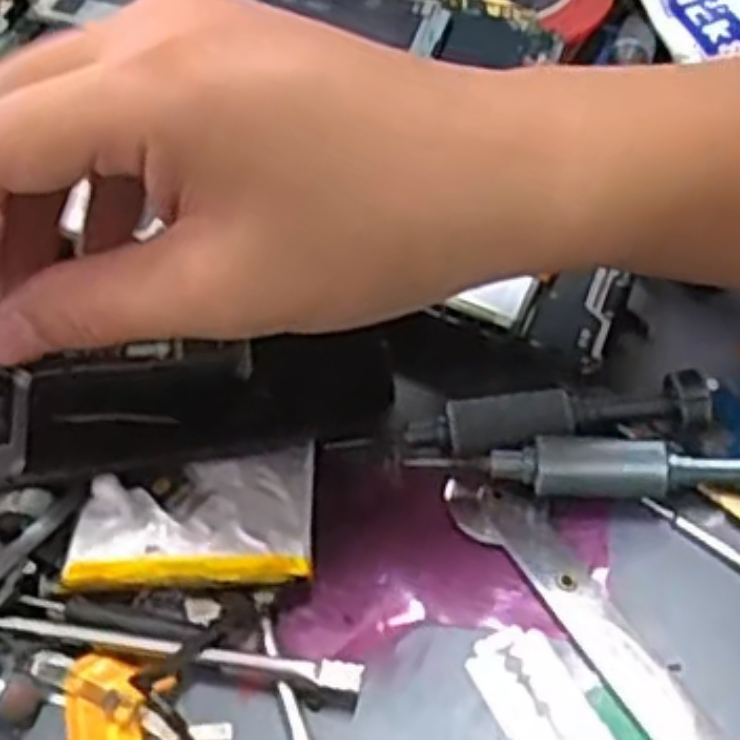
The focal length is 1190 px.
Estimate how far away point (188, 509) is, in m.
0.313
